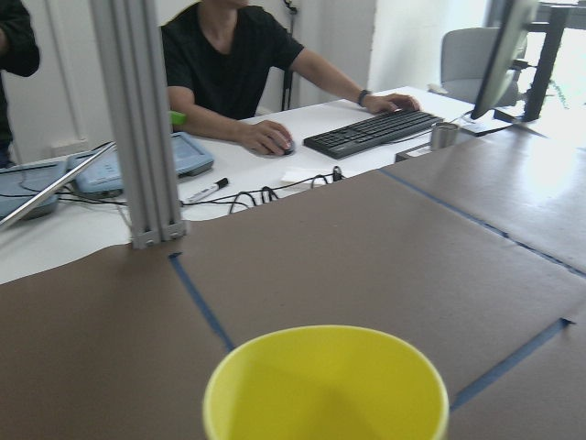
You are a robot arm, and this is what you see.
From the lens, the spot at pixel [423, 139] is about 114.9 cm away.
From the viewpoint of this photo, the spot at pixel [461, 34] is 208.5 cm away.
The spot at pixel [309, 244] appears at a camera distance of 56.9 cm.
